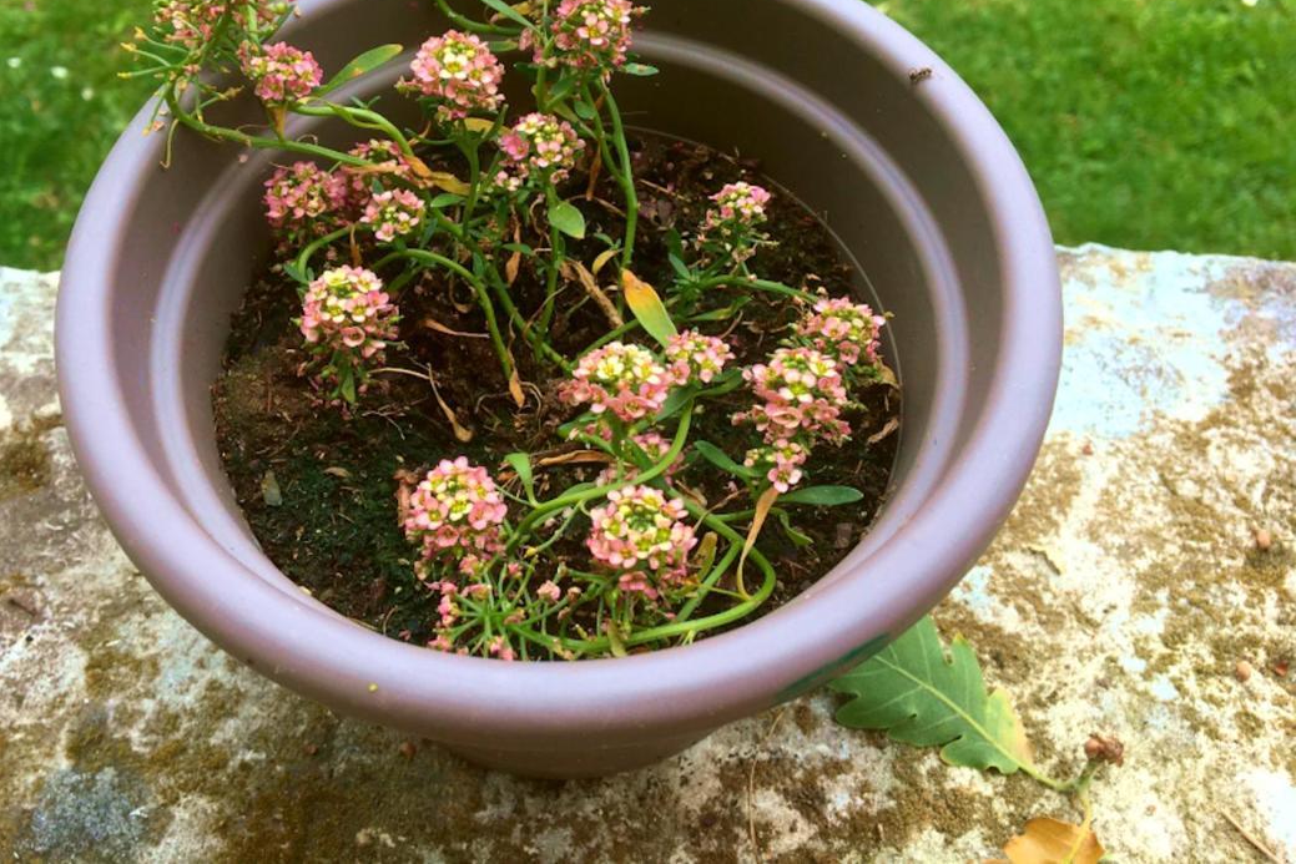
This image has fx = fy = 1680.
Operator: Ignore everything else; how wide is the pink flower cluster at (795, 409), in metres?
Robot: 0.021 m
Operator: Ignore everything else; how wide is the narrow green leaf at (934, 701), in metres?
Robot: 0.032 m
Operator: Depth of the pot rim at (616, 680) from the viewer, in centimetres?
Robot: 33.8 cm
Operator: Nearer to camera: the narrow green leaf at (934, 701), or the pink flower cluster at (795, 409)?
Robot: the pink flower cluster
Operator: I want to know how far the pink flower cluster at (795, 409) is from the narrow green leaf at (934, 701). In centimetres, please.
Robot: 12.3 cm
